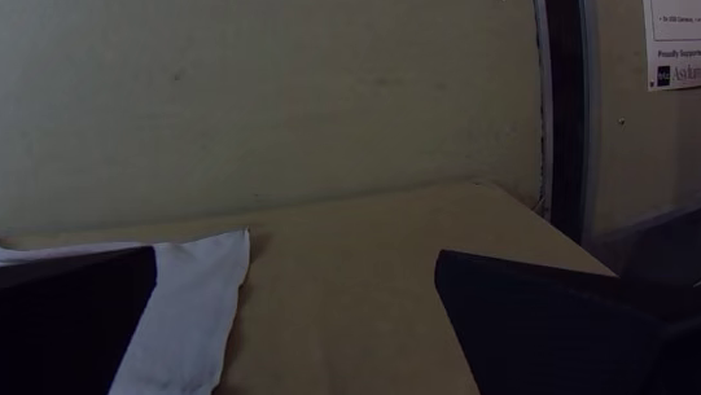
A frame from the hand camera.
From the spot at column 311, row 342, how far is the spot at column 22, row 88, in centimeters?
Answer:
52.0 cm.
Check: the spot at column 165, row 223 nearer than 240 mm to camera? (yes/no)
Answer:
No.
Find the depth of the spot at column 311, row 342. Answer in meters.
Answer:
0.309 m.
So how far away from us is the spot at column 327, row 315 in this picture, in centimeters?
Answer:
34.0 cm.
